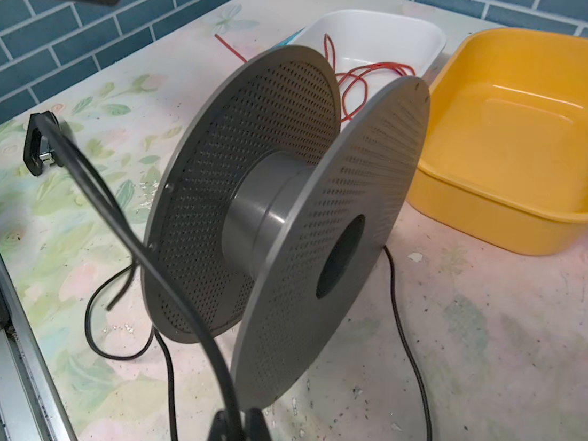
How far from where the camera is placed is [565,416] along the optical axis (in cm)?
27.3

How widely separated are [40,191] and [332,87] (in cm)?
39.4

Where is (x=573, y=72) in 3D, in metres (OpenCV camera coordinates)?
(0.289, -0.147, 0.437)

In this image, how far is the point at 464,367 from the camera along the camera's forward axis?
0.955ft

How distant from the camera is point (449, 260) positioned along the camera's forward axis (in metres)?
0.346

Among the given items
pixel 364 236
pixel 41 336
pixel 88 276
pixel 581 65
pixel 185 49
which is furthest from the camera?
pixel 185 49

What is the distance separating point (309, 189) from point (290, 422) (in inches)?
7.76

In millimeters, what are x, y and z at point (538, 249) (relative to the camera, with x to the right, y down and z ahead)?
(192, 21, 328)

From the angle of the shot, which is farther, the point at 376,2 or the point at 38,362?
the point at 376,2

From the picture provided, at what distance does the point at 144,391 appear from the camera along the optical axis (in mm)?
275

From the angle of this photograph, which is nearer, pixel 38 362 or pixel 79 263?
pixel 38 362

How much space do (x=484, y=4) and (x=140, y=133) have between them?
561 millimetres

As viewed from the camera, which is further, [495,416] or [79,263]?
[79,263]

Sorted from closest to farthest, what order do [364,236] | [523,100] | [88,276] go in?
[364,236]
[88,276]
[523,100]

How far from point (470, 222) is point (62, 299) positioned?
0.383 metres

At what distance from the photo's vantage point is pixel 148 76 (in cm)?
55.8

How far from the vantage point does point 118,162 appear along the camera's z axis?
1.440 ft

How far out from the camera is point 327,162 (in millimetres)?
138

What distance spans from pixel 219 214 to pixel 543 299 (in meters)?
0.279

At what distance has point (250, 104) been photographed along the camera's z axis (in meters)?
0.175

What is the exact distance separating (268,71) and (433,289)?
0.233 meters

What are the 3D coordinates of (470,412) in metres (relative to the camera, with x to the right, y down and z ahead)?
(0.119, 0.124, 0.273)

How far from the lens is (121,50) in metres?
0.649
